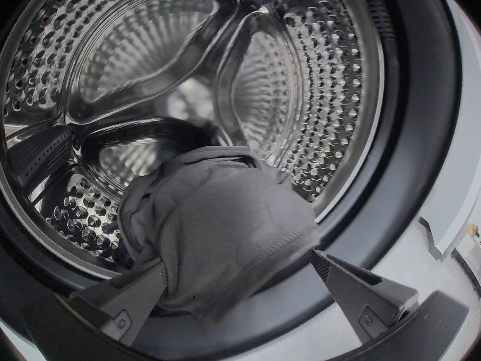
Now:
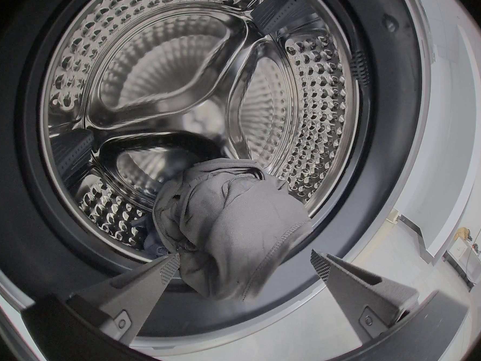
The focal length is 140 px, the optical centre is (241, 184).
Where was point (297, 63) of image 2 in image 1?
[299, 36]
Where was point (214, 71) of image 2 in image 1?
[199, 49]
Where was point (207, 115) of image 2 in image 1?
[196, 100]
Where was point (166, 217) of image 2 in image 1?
[136, 222]
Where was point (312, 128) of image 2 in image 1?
[320, 111]
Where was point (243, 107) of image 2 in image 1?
[238, 91]
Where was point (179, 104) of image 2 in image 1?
[159, 87]
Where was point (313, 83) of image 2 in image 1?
[319, 58]
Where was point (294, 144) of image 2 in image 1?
[299, 130]
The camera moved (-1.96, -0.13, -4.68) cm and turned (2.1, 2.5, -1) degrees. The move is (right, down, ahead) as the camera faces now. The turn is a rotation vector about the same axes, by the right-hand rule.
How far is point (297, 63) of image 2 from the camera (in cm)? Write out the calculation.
Match in image 1: (299, 36)
Lens distortion: too large to triangulate
Depth by eye ≈ 25.3 cm
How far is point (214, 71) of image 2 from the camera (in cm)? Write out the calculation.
Match in image 1: (199, 49)
Lens distortion: too large to triangulate
Depth by eye ≈ 21.5 cm
